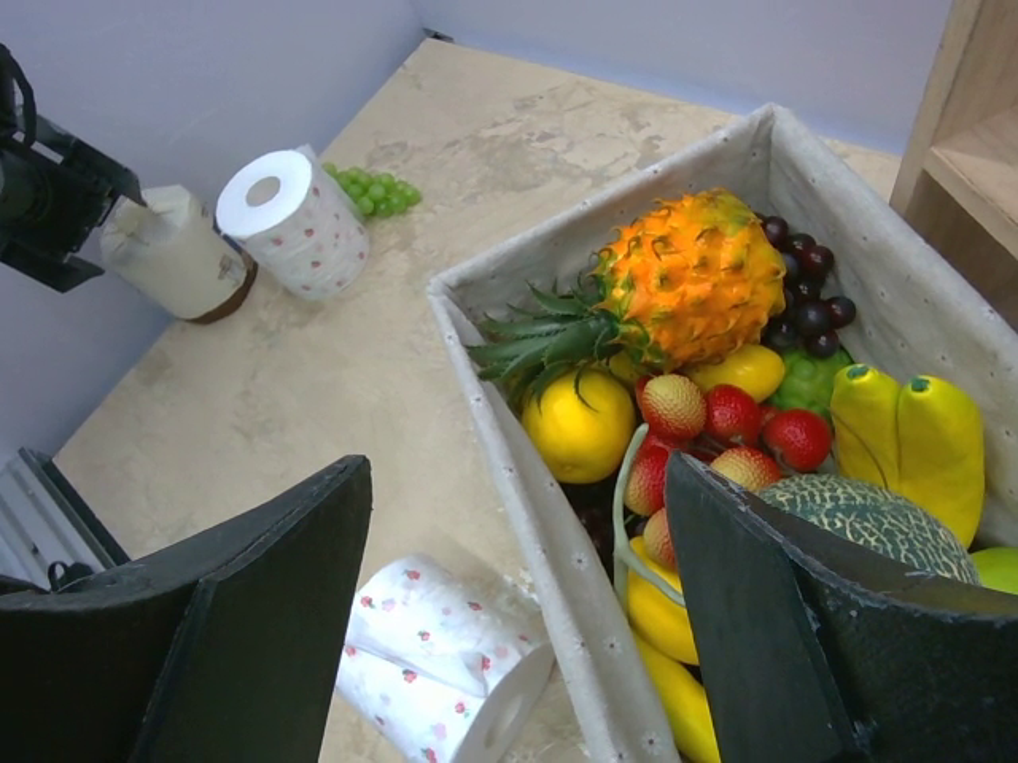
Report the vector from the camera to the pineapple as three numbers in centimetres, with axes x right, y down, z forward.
(8.9, -5.7, 33.5)
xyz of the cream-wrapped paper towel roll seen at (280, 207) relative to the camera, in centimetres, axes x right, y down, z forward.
(-22.7, -17.3, 58.6)
